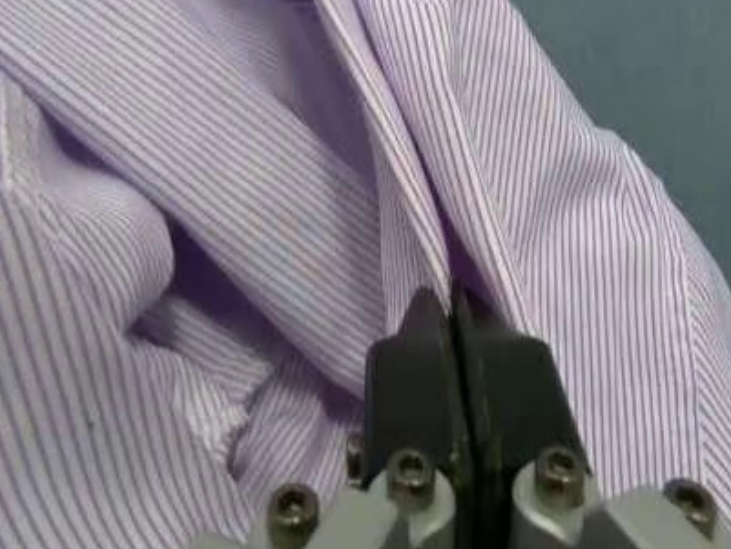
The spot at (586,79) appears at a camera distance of 383 millimetres.
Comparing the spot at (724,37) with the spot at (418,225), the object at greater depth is the spot at (724,37).
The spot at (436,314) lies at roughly 128 millimetres from the camera.
